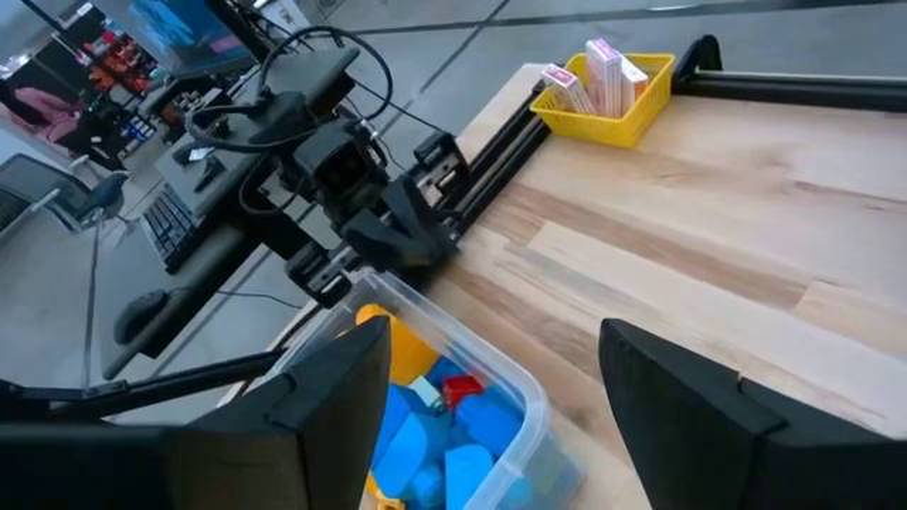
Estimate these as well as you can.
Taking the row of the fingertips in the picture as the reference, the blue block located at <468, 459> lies below it.
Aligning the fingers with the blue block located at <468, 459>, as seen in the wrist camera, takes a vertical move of 200 mm down.
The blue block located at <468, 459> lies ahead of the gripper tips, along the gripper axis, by 166 mm.
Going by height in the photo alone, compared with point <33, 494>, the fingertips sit higher.
